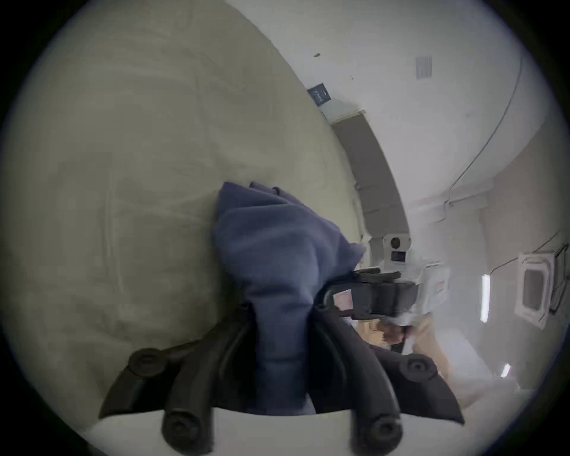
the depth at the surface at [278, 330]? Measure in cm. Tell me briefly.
Approximately 7.6 cm.
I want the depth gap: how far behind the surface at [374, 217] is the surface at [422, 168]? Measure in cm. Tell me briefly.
Just about 99.3 cm.
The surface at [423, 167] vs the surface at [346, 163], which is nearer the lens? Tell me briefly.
The surface at [346, 163], by the look of it.
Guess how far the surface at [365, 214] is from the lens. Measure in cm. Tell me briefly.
The surface at [365, 214] sits about 95.8 cm away.
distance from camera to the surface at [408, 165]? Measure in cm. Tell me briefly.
About 184.9 cm.
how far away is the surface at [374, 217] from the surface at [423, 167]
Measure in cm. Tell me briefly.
I get 203.1 cm.
